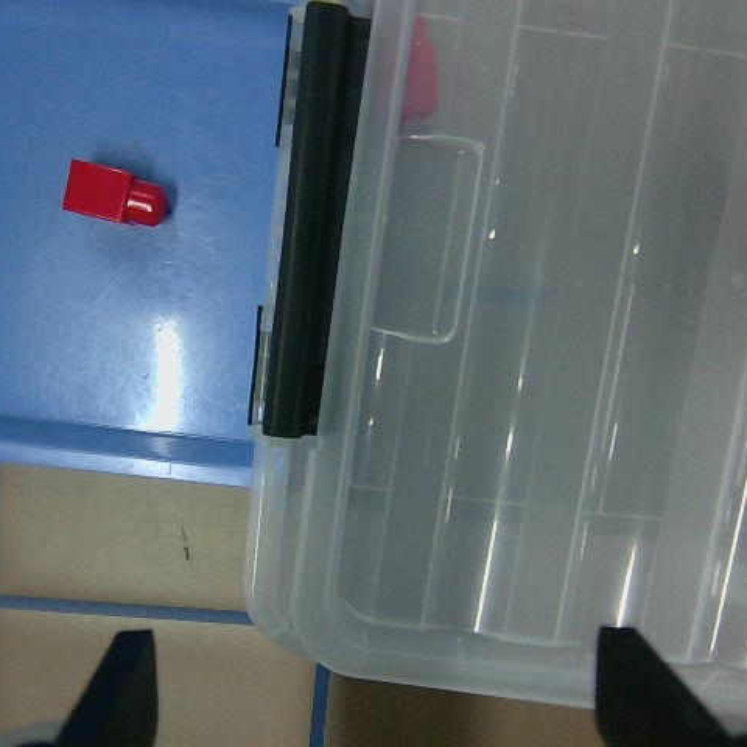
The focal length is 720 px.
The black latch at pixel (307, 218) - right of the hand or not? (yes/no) No
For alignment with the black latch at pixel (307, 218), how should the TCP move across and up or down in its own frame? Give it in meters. Left 0.020m / up 0.108m
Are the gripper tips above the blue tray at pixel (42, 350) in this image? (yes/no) No
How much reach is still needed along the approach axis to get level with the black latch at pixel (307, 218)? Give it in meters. 0.148m
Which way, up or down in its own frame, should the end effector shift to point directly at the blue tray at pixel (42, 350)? Up
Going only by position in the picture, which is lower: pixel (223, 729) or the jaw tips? Pixel (223, 729)
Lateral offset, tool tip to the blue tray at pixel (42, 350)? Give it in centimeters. Left 20.0cm
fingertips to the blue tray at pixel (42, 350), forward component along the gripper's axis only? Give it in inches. 12.8in
